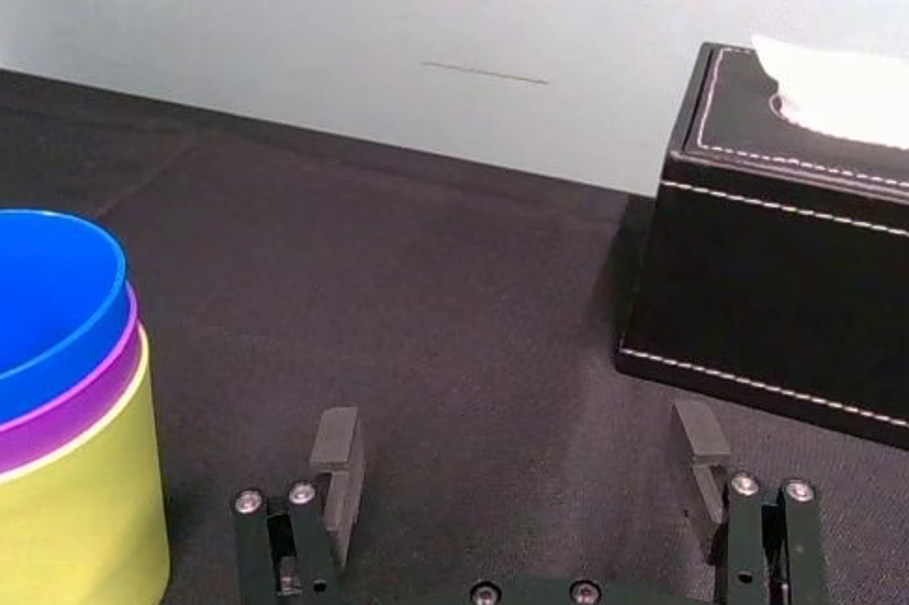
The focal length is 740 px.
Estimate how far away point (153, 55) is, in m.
0.784
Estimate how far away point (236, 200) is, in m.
0.377
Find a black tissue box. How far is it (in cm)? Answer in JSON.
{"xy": [853, 286], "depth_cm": 23.4}
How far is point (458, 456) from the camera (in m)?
0.251
